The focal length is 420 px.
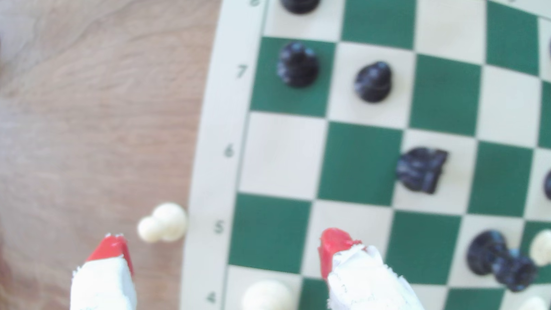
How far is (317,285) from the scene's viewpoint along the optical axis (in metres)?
0.19

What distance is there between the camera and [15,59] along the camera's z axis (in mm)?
219

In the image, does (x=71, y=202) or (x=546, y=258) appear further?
(x=71, y=202)

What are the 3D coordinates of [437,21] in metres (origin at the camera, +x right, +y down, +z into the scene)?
(0.080, -0.066, 0.184)

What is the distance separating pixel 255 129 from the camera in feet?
0.65

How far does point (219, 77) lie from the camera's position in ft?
0.65

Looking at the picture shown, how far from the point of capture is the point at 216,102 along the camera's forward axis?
0.654 feet

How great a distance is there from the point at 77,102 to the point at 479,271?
9.09 inches

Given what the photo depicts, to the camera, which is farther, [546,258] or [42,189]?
[42,189]

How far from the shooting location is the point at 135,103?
0.21 metres

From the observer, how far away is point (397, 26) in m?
0.19

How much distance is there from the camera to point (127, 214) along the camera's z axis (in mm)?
207

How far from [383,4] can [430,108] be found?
2.19 inches

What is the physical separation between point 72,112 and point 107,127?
0.03 metres

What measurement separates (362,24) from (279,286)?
132mm

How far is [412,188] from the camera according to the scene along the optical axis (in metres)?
0.18

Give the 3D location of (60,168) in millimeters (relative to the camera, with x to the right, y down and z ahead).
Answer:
(-125, 8, 213)

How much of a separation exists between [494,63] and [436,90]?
0.04 metres

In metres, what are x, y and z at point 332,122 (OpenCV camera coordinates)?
(0.026, -0.015, 0.192)

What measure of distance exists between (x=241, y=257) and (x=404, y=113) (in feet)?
0.34
